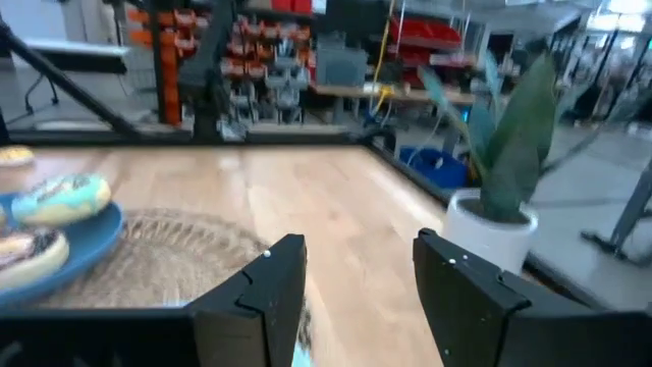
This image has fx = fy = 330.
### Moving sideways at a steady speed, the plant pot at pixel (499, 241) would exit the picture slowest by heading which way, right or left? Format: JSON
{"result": "left"}

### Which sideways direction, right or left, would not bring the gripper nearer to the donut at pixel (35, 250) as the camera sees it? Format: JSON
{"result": "right"}

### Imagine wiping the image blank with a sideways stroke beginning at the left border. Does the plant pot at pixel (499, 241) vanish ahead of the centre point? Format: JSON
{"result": "no"}

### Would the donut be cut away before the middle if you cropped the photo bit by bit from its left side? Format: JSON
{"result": "yes"}

